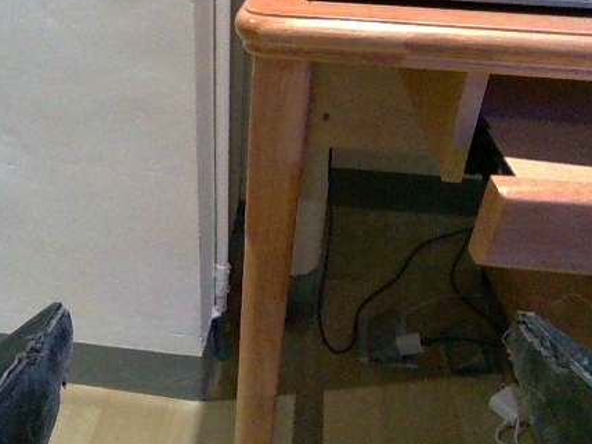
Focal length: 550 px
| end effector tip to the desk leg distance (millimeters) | 277 |
